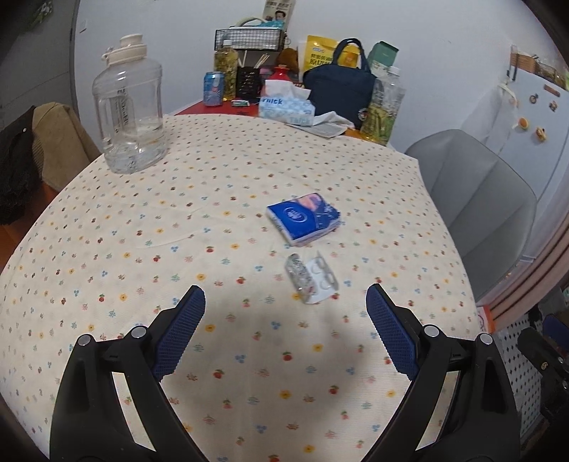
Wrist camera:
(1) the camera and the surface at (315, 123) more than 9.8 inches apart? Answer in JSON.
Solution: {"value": true}
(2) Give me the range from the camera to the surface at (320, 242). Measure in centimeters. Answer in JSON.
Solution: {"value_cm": 24.0}
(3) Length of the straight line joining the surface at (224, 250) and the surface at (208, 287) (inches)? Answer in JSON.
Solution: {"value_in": 1.7}
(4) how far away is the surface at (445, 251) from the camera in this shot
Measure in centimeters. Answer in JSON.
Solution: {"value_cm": 26.6}
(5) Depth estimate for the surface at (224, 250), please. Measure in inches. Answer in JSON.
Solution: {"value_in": 8.4}
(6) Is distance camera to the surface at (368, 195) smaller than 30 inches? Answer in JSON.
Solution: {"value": true}
